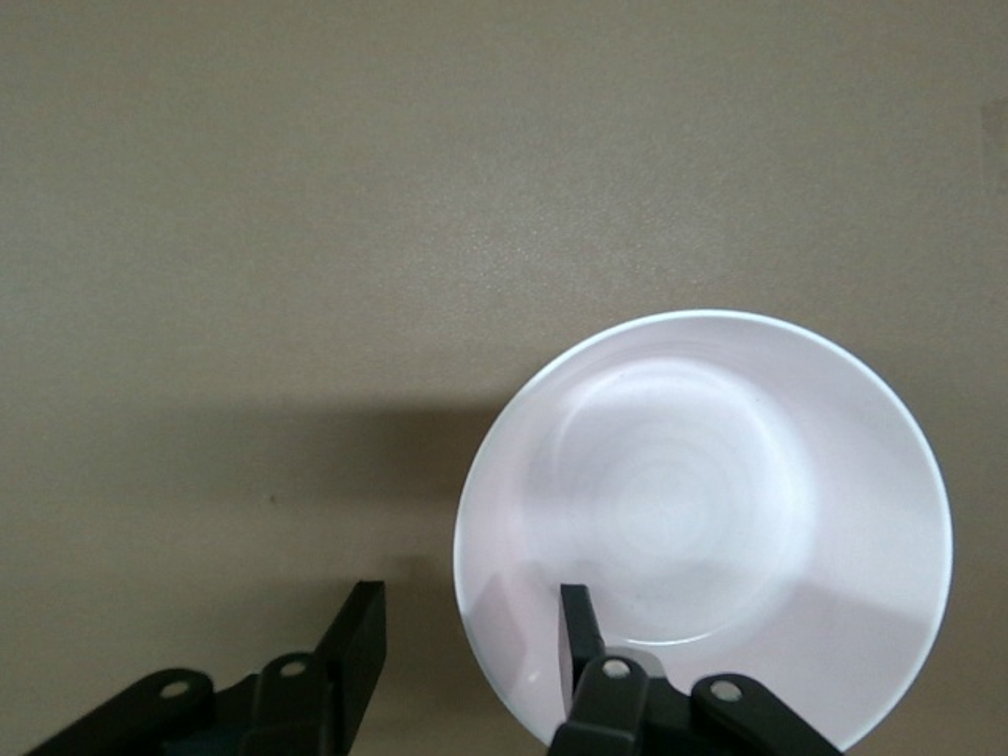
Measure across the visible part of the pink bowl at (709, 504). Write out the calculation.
True size ≈ 12.0 cm
Edges: (456, 523), (952, 533)
Size in pixels = sqrt((952 - 456)^2 + (533 - 523)^2) = 496 px
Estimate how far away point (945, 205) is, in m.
0.18
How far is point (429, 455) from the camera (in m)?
0.19
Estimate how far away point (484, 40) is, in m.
0.18
